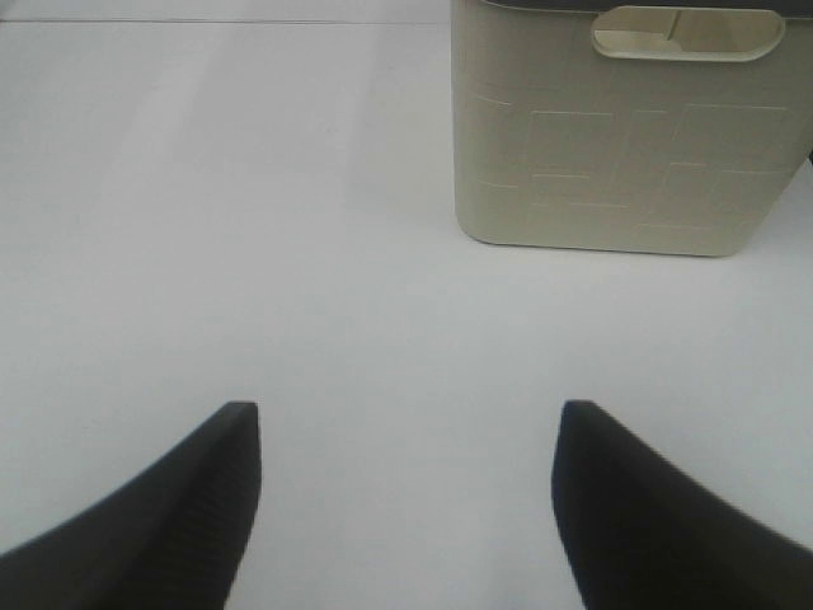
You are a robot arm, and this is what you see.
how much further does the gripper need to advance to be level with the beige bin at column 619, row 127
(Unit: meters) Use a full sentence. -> Along the gripper's pointing direction, the beige bin at column 619, row 127 lies ahead of the fingertips by 0.276m.
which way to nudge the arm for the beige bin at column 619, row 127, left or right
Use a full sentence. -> The beige bin at column 619, row 127 is positioned to the gripper's right.
